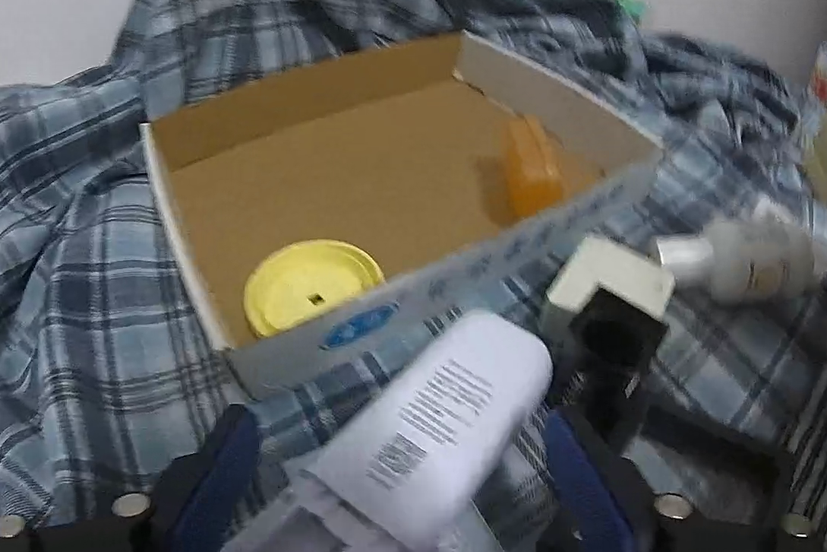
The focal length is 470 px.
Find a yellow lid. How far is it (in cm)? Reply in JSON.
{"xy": [311, 287], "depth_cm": 19.1}
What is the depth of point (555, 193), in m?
0.197
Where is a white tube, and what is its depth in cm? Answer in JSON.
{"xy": [441, 420], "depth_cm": 12.3}
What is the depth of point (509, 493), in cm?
14.2
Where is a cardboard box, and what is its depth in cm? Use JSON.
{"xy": [551, 83], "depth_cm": 27.2}
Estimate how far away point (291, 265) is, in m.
0.197
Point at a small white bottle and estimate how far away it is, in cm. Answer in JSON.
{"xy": [752, 252], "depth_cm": 16.6}
